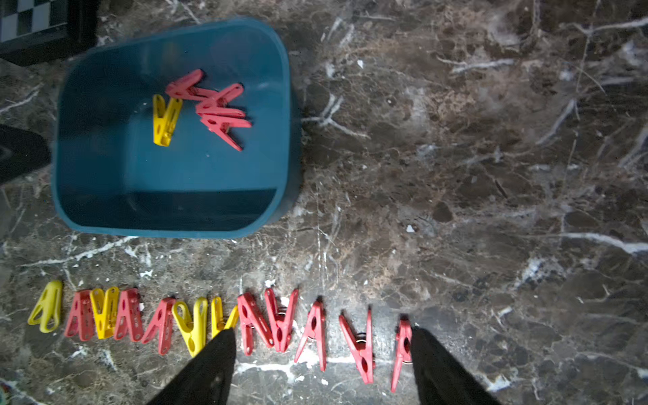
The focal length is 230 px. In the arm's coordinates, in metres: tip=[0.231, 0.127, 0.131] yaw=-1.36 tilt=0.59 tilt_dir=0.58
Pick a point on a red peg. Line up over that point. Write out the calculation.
Red peg: pixel (82, 319)
Spot straight below the gripper: (352, 276)
Offset right in the picture: about -0.325 m
Offset up in the picture: about -0.063 m
Picture right, in the arm's axes = (cos(yaw), sin(yaw)) = (cos(-1.36), sin(-1.36)) = (0.209, -0.978)
Picture up, in the arm's axes = (-sin(yaw), cos(yaw)) = (0.978, 0.209)
Move = offset right * picture right + offset up * picture up = -0.325 * (0.209, -0.978) + (-0.063) * (0.978, 0.209) = (-0.130, 0.305) m
New position = tip + move = (0.231, 0.127) + (-0.130, 0.305) = (0.101, 0.432) m
Length of the move = sqrt((-0.130)^2 + 0.305^2) = 0.332 m
Lined up already (within 0.02 m)? 0.332 >= 0.02, so no
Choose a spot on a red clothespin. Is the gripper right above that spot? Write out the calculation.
Red clothespin: pixel (160, 325)
Spot straight below the gripper: (352, 276)
Offset right in the picture: about -0.208 m
Offset up in the picture: about -0.058 m
Picture right, in the arm's axes = (cos(yaw), sin(yaw)) = (cos(-1.36), sin(-1.36)) = (0.209, -0.978)
Picture up, in the arm's axes = (-sin(yaw), cos(yaw)) = (0.978, 0.209)
Move = offset right * picture right + offset up * picture up = -0.208 * (0.209, -0.978) + (-0.058) * (0.978, 0.209) = (-0.100, 0.191) m
New position = tip + move = (0.231, 0.127) + (-0.100, 0.191) = (0.131, 0.318) m
Length of the move = sqrt((-0.100)^2 + 0.191^2) = 0.216 m
Lined up (within 0.02 m)? 0.216 >= 0.02, so no
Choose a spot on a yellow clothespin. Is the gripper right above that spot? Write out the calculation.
Yellow clothespin: pixel (104, 301)
Spot straight below the gripper: (352, 276)
Offset right in the picture: about -0.291 m
Offset up in the picture: about -0.040 m
Picture right, in the arm's axes = (cos(yaw), sin(yaw)) = (cos(-1.36), sin(-1.36)) = (0.209, -0.978)
Picture up, in the arm's axes = (-sin(yaw), cos(yaw)) = (0.978, 0.209)
Move = offset right * picture right + offset up * picture up = -0.291 * (0.209, -0.978) + (-0.040) * (0.978, 0.209) = (-0.100, 0.276) m
New position = tip + move = (0.231, 0.127) + (-0.100, 0.276) = (0.131, 0.403) m
Length of the move = sqrt((-0.100)^2 + 0.276^2) = 0.294 m
Lined up (within 0.02 m)? 0.294 >= 0.02, so no
